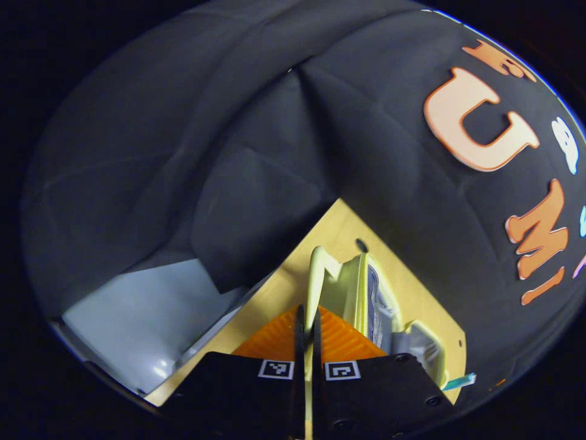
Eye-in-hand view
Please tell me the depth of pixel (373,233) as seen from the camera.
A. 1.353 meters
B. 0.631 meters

B

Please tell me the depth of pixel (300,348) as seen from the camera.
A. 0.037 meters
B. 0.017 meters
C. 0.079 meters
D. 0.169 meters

C

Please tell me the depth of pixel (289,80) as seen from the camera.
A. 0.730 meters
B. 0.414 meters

B

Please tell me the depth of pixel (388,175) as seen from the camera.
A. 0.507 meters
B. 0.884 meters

A

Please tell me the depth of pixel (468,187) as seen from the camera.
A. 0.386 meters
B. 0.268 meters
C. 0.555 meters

A

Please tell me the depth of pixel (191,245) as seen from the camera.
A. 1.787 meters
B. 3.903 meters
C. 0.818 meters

C

